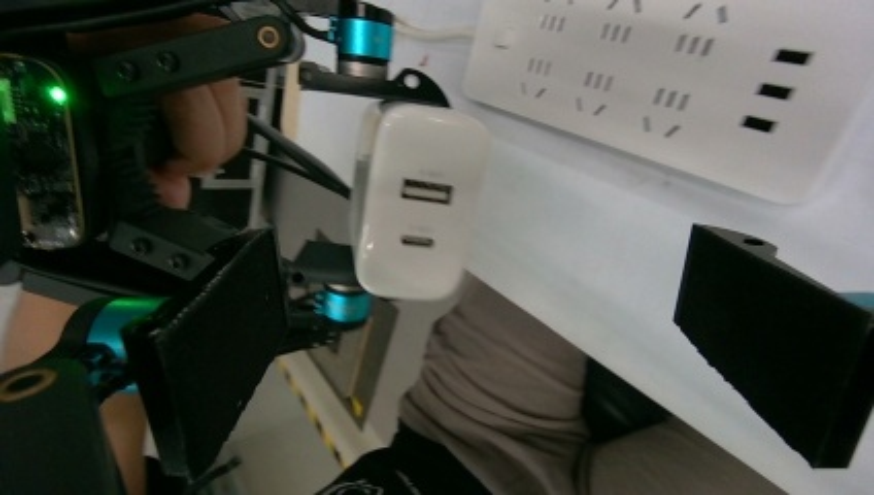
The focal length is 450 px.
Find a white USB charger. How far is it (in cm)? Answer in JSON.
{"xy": [423, 143], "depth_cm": 10.2}
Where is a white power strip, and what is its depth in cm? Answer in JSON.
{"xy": [718, 87], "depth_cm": 20.5}
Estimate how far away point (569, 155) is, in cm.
29.4
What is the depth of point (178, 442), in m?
0.062
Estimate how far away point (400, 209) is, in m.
0.108
